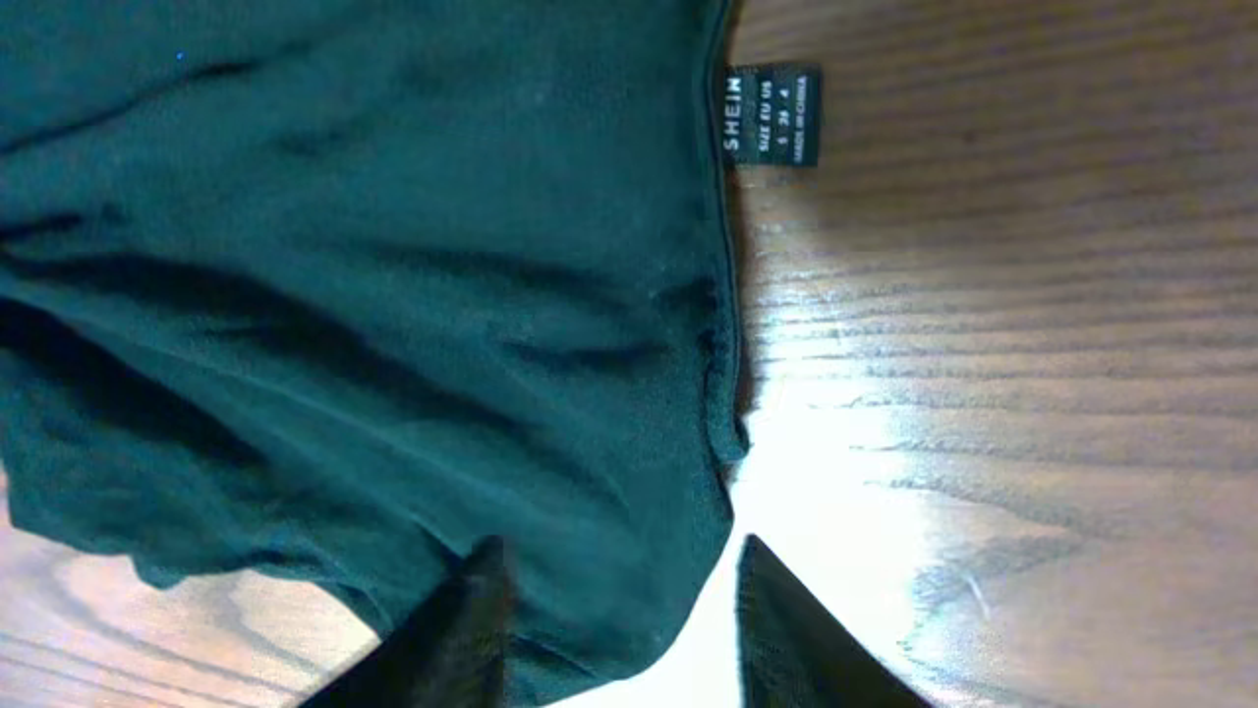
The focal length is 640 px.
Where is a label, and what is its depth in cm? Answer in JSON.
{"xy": [771, 91], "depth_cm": 13.8}
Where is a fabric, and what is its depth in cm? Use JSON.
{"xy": [368, 317], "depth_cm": 18.2}
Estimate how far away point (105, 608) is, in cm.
26.0
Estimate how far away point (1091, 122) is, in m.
0.12
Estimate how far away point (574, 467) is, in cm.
17.4
